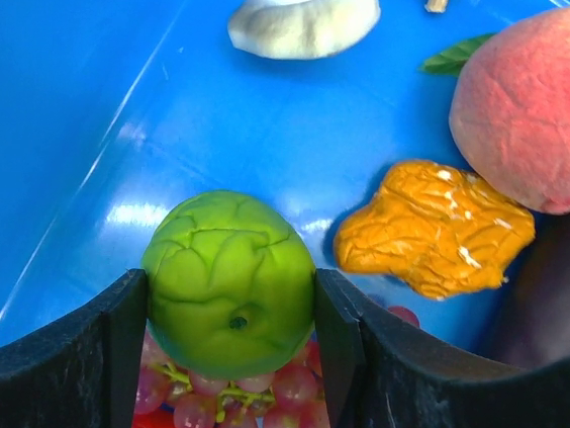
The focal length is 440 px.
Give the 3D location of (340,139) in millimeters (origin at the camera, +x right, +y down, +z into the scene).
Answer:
(26, -36, 213)

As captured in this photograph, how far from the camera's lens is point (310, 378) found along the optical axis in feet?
0.58

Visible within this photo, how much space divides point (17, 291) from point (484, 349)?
21.8 centimetres

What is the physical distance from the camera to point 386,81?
0.21 metres

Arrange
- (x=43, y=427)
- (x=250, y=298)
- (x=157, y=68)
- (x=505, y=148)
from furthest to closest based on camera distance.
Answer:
(x=157, y=68), (x=505, y=148), (x=250, y=298), (x=43, y=427)

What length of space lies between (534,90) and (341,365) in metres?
0.12

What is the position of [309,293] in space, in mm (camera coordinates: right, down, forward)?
(8, 25, 140)

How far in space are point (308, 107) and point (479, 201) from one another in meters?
0.09

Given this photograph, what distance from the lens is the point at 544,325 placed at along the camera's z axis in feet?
0.62

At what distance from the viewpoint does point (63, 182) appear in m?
0.19

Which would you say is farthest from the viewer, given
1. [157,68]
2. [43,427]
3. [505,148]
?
[157,68]

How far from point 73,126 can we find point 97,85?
0.066 feet

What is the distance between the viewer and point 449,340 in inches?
8.63

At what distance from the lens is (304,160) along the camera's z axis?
0.692 feet

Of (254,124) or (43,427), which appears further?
(254,124)

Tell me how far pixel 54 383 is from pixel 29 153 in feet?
0.39

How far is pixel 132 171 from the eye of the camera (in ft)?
0.66

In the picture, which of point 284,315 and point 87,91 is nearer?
point 284,315

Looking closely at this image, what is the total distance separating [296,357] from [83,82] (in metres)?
0.14

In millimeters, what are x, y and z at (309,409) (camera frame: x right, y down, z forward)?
(10, 79, 176)

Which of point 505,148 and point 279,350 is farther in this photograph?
point 505,148

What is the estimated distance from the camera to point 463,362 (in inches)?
2.83

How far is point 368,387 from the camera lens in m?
0.08
